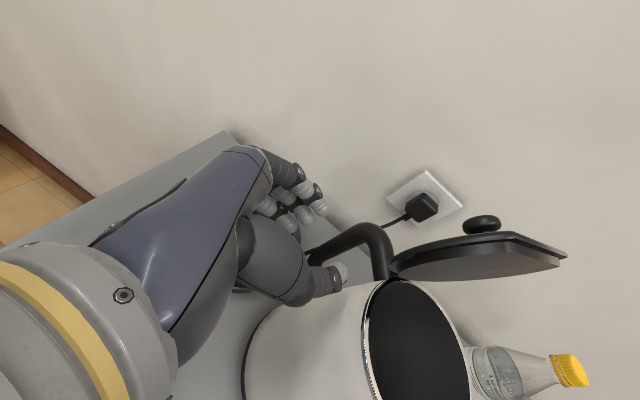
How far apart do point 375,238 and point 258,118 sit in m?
0.314

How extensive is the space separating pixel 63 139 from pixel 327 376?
41.32 inches

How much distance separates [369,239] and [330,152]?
21.1cm

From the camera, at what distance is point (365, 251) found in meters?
0.528

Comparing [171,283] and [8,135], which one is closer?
[171,283]

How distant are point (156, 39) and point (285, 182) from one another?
0.457m

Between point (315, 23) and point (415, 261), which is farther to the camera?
point (315, 23)

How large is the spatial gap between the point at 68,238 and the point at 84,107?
22.43 inches

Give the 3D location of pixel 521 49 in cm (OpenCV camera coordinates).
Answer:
(21.3, -15.9, 26.1)

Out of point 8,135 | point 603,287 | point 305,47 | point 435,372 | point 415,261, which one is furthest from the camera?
point 8,135

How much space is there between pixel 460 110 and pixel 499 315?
418 mm

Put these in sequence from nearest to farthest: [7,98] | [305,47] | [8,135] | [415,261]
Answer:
[415,261] < [305,47] < [7,98] < [8,135]

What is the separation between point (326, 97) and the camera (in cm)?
37.1

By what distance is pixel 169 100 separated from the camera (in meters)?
0.500

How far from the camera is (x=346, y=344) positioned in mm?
180

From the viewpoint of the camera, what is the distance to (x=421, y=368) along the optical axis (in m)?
0.251

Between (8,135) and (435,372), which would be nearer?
(435,372)

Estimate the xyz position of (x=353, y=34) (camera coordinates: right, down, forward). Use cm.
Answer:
(4.2, -20.9, 31.2)

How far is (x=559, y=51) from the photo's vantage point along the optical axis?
25.1 centimetres

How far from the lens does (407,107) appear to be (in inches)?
13.21

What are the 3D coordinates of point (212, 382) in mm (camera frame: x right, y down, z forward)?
(-116, 197, 267)

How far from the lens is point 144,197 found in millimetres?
323

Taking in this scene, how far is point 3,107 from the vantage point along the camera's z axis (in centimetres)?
80.7
